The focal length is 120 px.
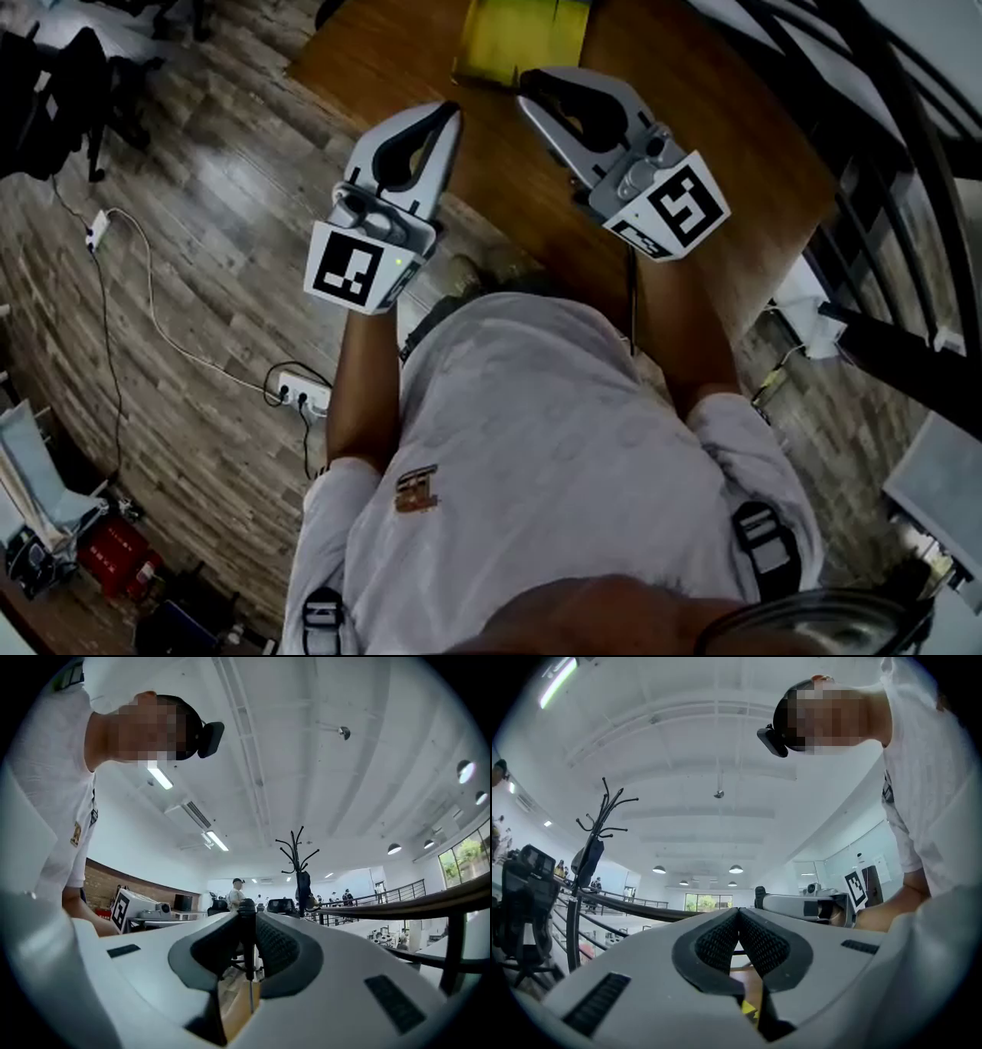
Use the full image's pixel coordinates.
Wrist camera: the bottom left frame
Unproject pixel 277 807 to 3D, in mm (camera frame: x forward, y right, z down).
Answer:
(3485, 1028, -1494)

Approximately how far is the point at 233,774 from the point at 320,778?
2.281 metres

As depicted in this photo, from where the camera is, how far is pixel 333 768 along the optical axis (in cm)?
210.4

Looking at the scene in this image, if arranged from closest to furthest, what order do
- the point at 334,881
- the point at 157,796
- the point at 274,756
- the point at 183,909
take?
the point at 274,756, the point at 157,796, the point at 183,909, the point at 334,881

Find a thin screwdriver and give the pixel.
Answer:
(246, 941)

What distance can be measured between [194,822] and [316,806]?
3.779 meters

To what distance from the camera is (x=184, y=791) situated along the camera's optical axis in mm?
2550

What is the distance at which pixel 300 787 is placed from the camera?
109.84 inches

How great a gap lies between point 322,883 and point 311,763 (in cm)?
490.8

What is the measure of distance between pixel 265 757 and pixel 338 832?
440.8cm

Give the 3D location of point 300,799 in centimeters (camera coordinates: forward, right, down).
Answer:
(316.1, 165.7, -166.0)

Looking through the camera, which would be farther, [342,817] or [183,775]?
[342,817]

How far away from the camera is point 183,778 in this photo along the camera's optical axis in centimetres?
246.1

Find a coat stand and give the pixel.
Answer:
[297,857]

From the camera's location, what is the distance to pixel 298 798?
10.202ft

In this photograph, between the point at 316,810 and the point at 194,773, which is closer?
the point at 194,773

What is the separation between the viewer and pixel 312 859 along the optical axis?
15.860 ft

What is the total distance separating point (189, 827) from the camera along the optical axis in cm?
303.5

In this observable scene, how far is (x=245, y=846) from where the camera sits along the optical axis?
548.7 cm
